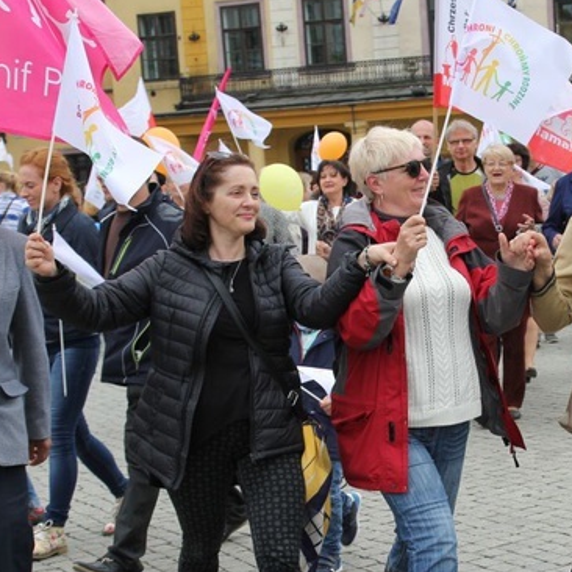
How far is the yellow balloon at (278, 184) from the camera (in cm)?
874.2
